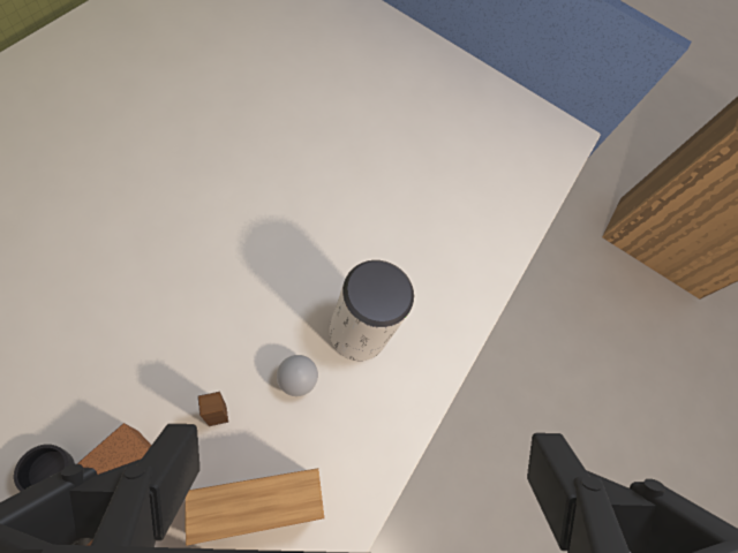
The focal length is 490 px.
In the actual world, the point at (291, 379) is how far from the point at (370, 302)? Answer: 117 millimeters
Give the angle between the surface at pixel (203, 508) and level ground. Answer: 0 deg
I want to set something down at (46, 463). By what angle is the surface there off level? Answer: 0 deg
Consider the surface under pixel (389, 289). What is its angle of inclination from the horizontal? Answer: 0 deg
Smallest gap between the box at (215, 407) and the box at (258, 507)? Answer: 58 millimeters
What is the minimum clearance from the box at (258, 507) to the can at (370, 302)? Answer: 120 millimeters
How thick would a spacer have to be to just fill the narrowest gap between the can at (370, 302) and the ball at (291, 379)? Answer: 32 millimeters
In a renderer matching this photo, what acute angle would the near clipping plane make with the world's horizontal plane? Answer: 27 deg
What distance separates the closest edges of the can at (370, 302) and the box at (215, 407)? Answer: 124 millimeters
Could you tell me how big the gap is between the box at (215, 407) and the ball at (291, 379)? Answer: 53 millimeters
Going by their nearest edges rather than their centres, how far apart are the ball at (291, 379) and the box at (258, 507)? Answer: 72 millimeters
